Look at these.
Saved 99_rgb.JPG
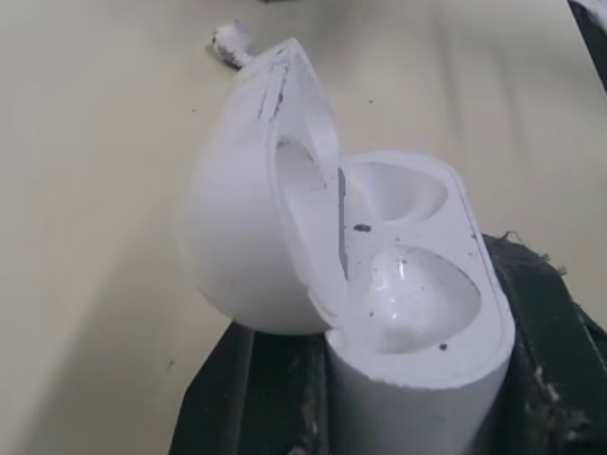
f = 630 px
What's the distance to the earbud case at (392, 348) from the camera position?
Estimated at 6.4 centimetres.
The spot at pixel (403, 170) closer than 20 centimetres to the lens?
yep
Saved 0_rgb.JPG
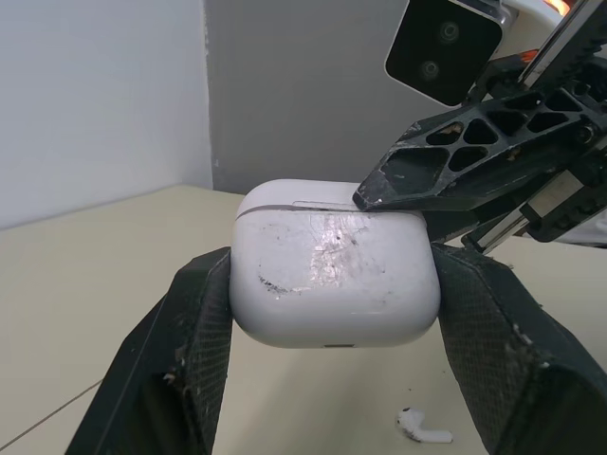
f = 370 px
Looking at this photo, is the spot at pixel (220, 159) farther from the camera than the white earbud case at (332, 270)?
yep
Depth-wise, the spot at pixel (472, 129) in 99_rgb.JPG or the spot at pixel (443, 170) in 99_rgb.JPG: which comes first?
It looks like the spot at pixel (443, 170) in 99_rgb.JPG is nearer.
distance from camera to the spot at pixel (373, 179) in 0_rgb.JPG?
9.5 centimetres.
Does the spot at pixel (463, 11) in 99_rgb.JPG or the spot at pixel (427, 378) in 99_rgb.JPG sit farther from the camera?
The spot at pixel (463, 11) in 99_rgb.JPG is deeper.
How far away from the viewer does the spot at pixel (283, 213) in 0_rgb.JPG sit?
Depth: 9.2 centimetres.
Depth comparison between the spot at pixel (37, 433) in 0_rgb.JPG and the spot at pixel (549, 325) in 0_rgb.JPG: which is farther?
Probably the spot at pixel (37, 433) in 0_rgb.JPG.
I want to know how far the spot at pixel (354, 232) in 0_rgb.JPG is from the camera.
Around 8.9 centimetres.
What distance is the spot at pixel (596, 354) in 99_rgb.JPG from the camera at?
Depth: 6.1 centimetres.
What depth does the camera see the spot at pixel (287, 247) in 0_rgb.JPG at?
The depth is 8.6 centimetres.
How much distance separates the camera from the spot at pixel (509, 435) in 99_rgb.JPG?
Close to 6.6 centimetres.
